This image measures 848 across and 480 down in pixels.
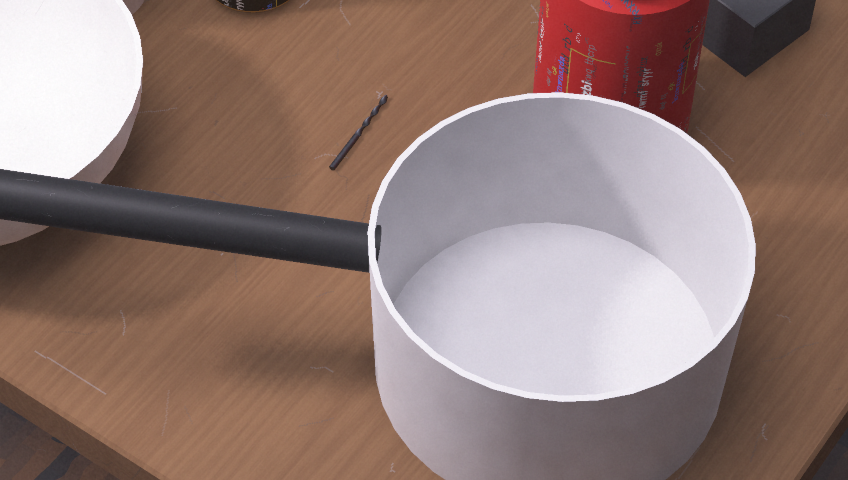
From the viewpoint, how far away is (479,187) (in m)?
1.050

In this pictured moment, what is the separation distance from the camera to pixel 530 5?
3.858 ft

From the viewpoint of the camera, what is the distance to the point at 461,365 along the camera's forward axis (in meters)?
1.030

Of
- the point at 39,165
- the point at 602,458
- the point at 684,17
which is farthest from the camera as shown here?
the point at 39,165

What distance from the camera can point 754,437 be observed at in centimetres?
101.2

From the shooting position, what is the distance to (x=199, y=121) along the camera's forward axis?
3.688ft

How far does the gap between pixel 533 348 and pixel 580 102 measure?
0.390 feet

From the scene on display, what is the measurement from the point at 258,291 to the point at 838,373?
0.279 meters

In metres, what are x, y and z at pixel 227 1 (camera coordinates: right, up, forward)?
(-0.104, 0.126, 1.163)

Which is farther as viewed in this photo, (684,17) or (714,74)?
(714,74)

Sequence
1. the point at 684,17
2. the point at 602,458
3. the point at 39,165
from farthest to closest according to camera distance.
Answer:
1. the point at 39,165
2. the point at 684,17
3. the point at 602,458

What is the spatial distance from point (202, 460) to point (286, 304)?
0.095 metres

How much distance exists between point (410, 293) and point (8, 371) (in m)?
0.194

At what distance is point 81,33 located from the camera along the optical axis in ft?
3.639

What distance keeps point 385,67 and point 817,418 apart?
296 mm

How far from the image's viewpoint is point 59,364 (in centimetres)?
103.2

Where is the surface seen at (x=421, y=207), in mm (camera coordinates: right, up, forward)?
(-1, 15, 1029)

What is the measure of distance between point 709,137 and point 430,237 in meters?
0.166

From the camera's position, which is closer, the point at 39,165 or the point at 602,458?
the point at 602,458

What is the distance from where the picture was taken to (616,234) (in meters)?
1.076

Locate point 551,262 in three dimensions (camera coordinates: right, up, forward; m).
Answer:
(0.062, -0.011, 1.067)

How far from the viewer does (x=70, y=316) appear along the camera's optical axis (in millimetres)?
1049
